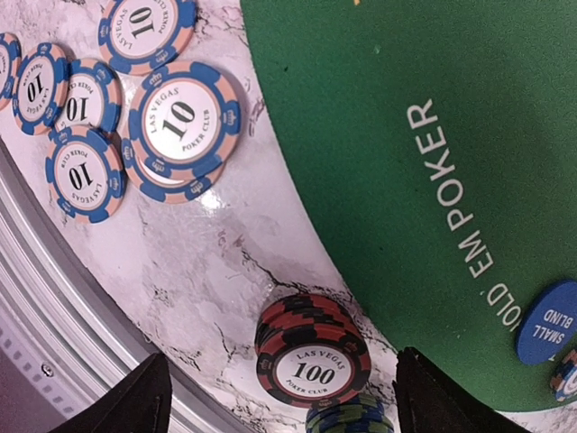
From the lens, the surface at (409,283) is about 10.7 cm away.
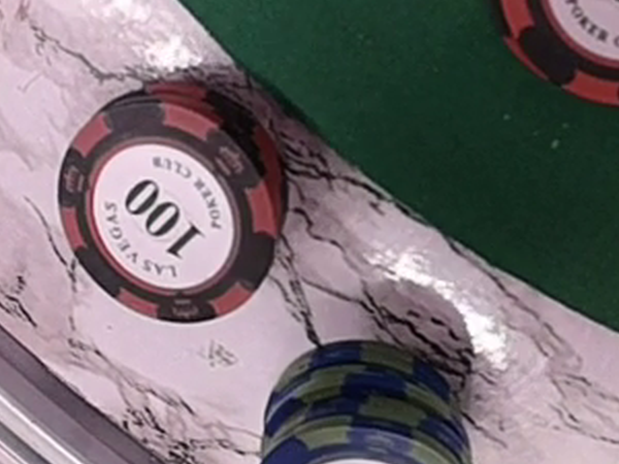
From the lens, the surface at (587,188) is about 11.4 cm away.
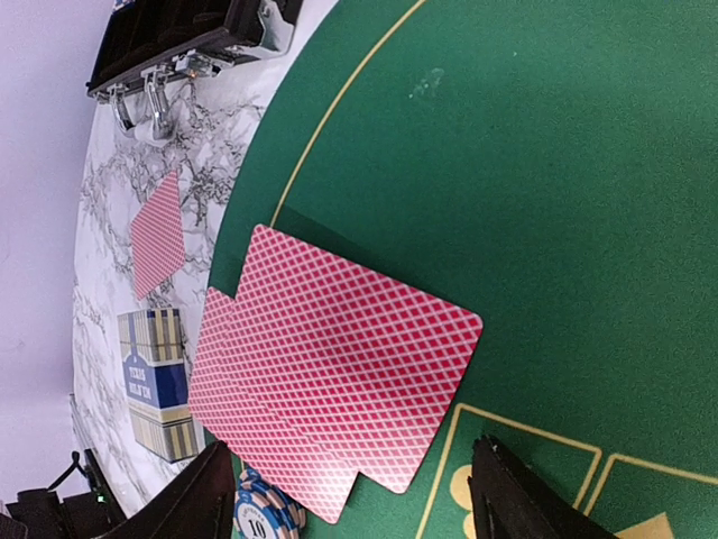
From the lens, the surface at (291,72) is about 14.8 cm away.
